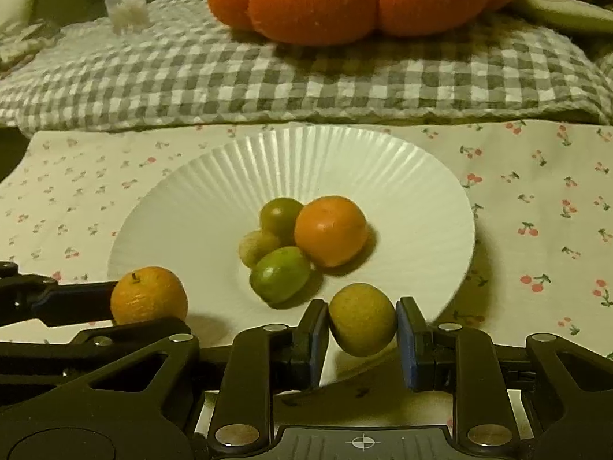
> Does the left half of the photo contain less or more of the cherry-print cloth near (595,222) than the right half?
less
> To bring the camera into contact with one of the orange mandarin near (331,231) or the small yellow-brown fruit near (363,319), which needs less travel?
the small yellow-brown fruit
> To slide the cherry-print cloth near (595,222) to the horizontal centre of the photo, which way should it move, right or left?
left
